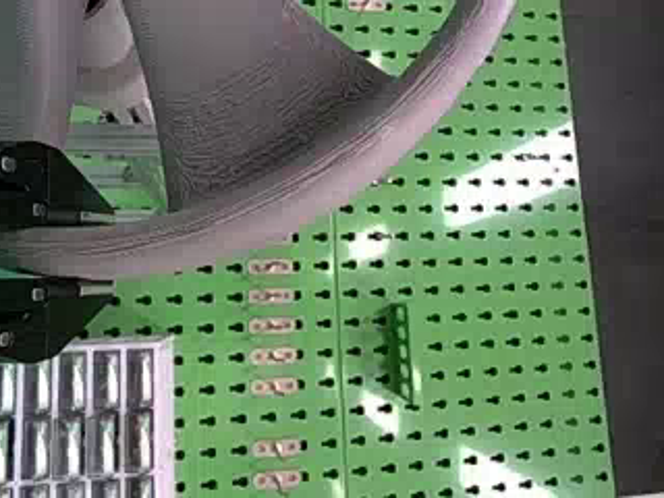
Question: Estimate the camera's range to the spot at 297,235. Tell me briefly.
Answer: Somewhere near 0.781 m.

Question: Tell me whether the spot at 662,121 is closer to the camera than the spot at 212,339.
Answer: no

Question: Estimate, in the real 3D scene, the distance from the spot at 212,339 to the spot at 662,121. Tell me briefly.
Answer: Just about 1.097 m.

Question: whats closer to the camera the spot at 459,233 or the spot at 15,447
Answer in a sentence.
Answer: The spot at 15,447 is closer.

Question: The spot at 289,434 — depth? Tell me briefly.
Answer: About 0.728 m.

